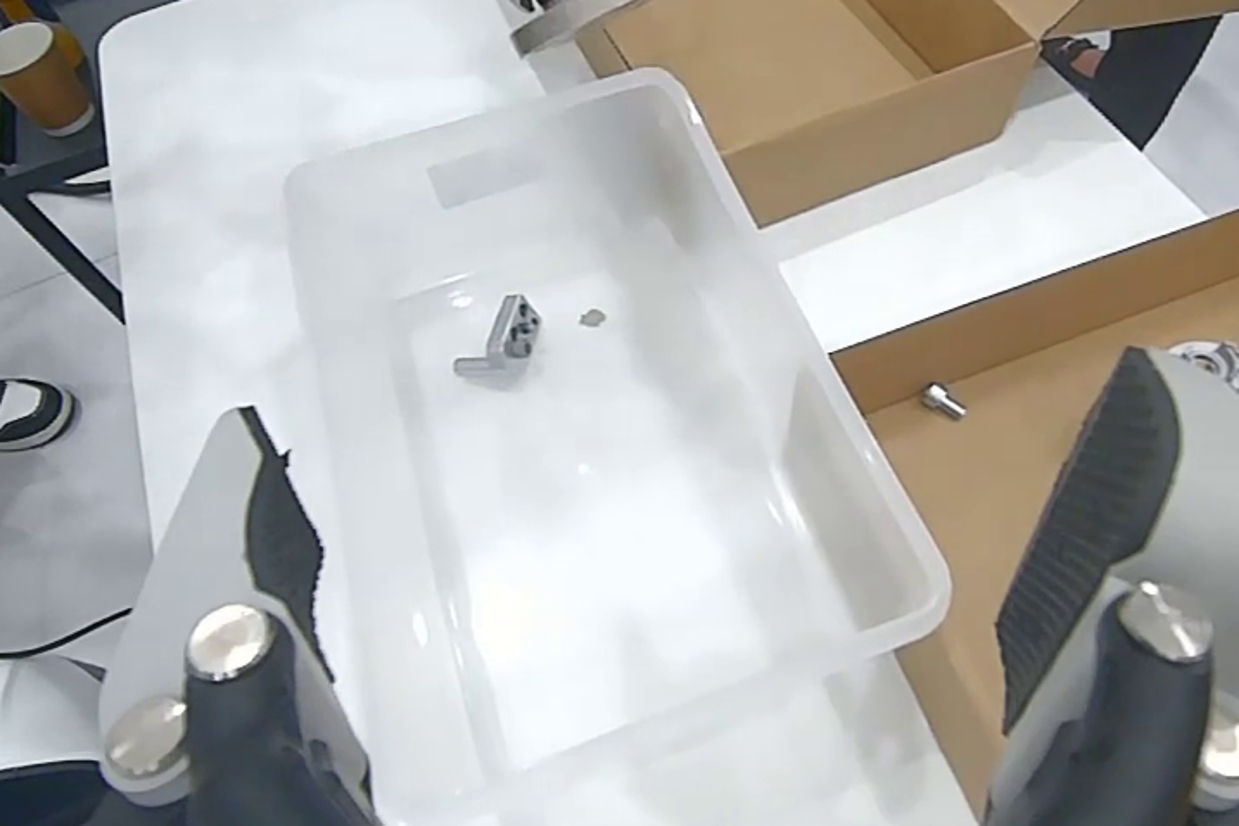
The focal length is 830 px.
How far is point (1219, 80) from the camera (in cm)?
147.9
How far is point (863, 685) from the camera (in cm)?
35.7
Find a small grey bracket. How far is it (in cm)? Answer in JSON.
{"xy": [503, 337], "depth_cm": 42.9}
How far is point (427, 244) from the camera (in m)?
0.46
